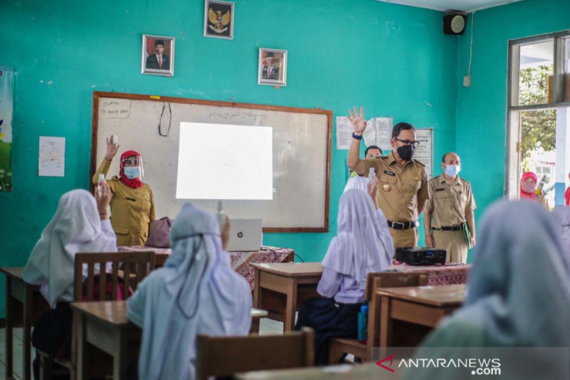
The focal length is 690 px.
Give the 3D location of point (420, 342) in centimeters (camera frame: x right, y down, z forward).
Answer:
(70, 79, 354)

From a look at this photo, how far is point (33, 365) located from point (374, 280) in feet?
6.32

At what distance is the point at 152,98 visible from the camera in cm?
639

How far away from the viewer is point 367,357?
11.6 ft

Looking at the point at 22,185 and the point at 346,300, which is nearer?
the point at 346,300

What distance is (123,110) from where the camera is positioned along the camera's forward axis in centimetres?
626

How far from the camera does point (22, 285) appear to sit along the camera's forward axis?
3.96 meters

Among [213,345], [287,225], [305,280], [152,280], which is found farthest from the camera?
[287,225]

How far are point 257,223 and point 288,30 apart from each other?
98.4 inches

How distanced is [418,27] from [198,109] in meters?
2.96

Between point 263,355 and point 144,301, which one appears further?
point 144,301

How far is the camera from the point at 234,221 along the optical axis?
549cm

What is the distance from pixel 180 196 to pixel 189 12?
1.78 metres

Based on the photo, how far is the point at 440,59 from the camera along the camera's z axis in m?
8.11

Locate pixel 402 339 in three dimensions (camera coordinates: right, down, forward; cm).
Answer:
(60, 77, 353)

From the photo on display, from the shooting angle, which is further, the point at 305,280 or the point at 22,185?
the point at 22,185

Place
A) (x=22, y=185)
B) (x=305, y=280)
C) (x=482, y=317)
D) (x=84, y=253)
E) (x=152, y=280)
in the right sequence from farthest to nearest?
1. (x=22, y=185)
2. (x=305, y=280)
3. (x=84, y=253)
4. (x=152, y=280)
5. (x=482, y=317)

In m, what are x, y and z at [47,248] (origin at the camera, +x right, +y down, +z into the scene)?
(-1.25, 0.31, 3.61)

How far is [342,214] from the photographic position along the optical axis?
408 centimetres

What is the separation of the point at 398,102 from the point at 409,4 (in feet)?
3.74

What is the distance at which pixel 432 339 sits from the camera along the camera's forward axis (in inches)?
56.9

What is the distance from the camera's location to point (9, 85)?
5.84 m

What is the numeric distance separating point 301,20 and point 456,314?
612cm
